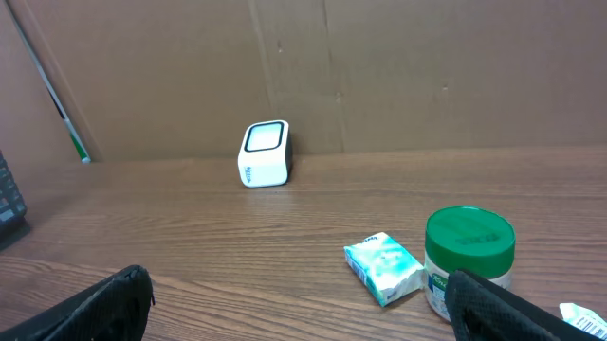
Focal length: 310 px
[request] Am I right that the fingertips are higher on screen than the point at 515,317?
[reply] Yep.
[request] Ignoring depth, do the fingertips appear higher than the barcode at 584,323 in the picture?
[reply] Yep.
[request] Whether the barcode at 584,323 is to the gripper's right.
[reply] Yep.
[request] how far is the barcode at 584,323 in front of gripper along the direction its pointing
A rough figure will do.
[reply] 3 in in the pointing direction.
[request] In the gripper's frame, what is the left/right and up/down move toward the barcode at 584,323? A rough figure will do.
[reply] The gripper should go 8 in to the right and 4 in down.
